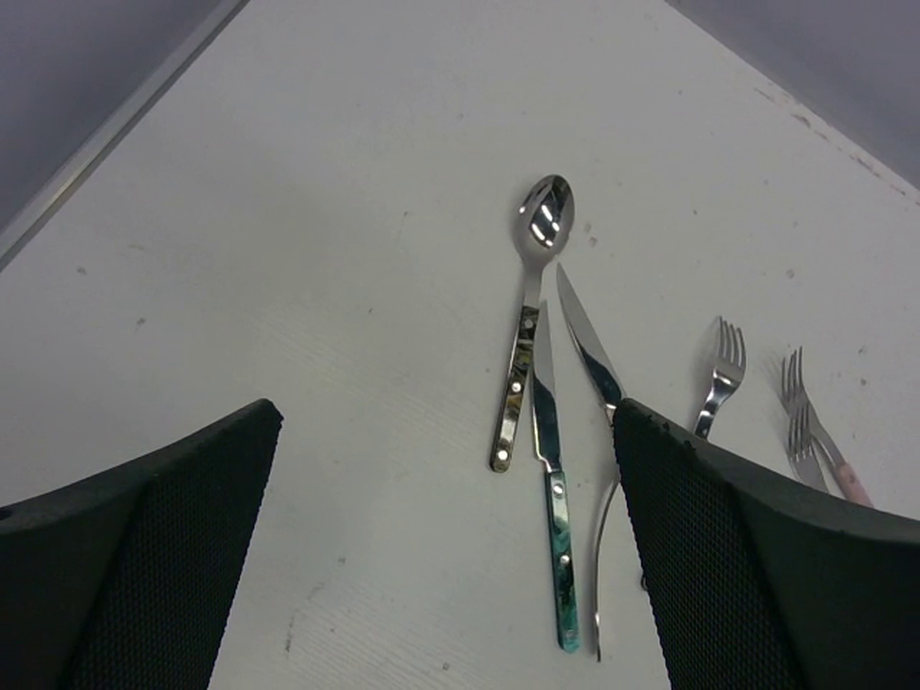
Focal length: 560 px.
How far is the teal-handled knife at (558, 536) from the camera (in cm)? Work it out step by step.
Physical size ≈ 21.3 cm
Edges: (536, 330), (571, 652)
Size in pixels = √((571 - 536)² + (652 - 330)²) = 324 px
Distance from the camera = focal length × physical size / size in pixels = 560 × 21.3 / 324 = 36.8 cm
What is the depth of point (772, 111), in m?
0.50
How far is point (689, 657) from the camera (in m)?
0.10
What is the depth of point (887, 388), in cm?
46.7
